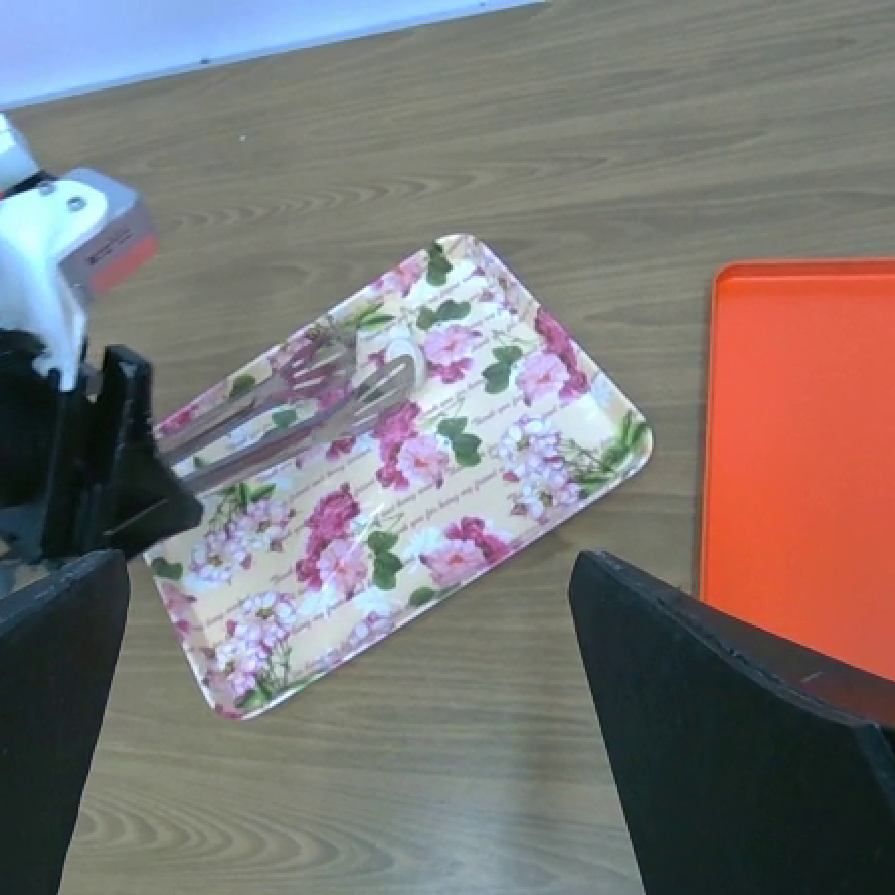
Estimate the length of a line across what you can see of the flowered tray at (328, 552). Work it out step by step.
Physical span ~ 29.6 cm
Edge pixels: (166, 600), (568, 336)
Span in pixels = sqrt((568 - 166)**2 + (600 - 336)**2) = 481 px
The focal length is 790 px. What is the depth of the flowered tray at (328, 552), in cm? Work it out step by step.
Distance from the camera = focal length * physical span / span in pixels = 790 * 29.6 / 481 = 48.6 cm
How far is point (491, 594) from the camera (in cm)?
44.4
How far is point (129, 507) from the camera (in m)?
0.350
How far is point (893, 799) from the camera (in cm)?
6.4
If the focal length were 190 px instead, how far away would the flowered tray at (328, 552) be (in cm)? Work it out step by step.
Distance from the camera = focal length * physical span / span in pixels = 190 * 29.6 / 481 = 11.7 cm
